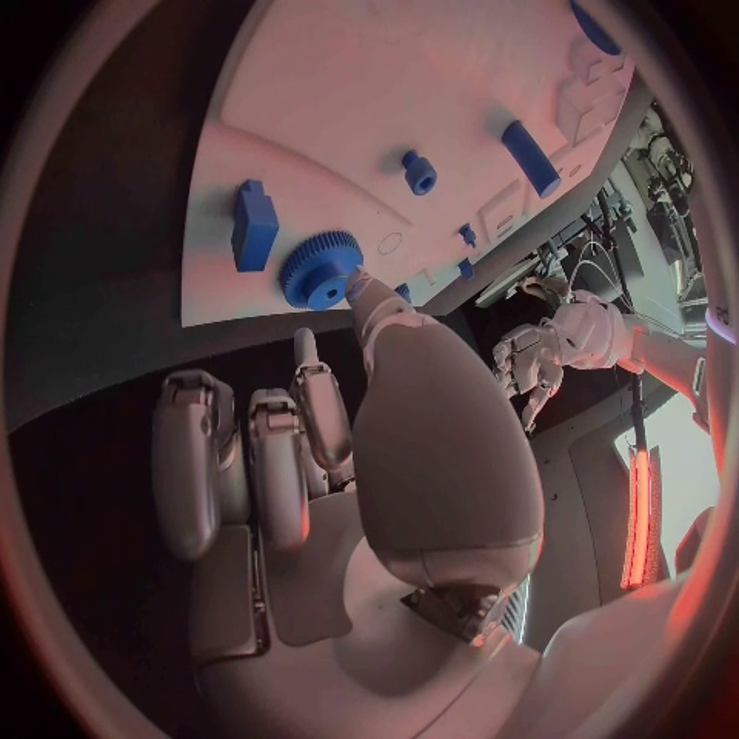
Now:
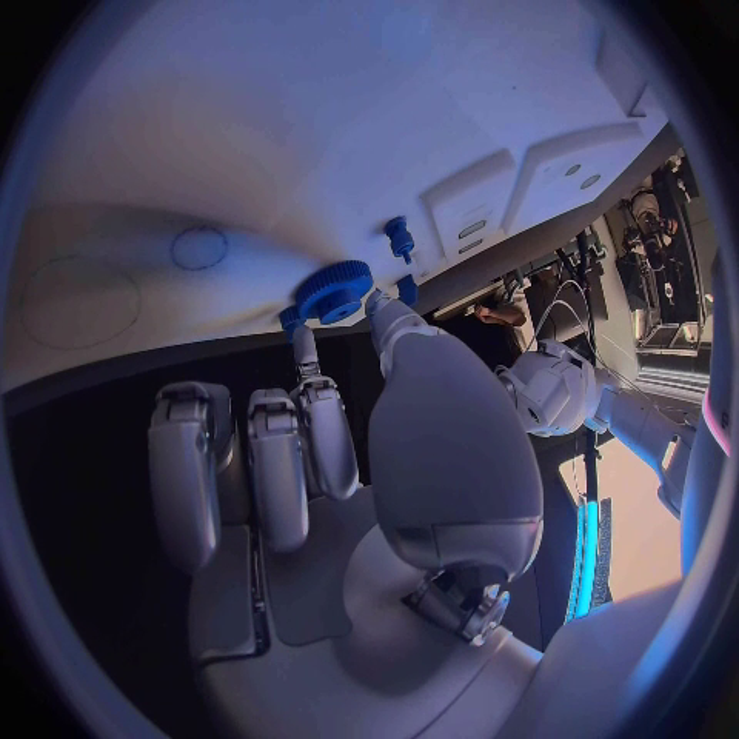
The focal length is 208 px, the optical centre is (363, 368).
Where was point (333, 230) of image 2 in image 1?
[438, 235]
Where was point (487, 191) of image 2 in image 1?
[509, 202]
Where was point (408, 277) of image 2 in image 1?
[466, 260]
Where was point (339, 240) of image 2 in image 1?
[438, 240]
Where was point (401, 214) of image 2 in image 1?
[467, 223]
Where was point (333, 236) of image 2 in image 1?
[437, 238]
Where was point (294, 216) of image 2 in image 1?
[427, 229]
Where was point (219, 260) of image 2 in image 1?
[391, 250]
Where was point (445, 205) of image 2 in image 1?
[489, 214]
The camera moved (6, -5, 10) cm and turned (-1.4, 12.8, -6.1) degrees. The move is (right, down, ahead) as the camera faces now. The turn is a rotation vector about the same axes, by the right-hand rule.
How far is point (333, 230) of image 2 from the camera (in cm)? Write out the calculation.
Match in image 1: (438, 235)
Lens distortion: too large to triangulate
Estimated depth ≈ 9.7 cm
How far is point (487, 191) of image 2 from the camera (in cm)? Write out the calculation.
Match in image 1: (509, 202)
Lens distortion: too large to triangulate
Estimated depth ≈ 9.0 cm
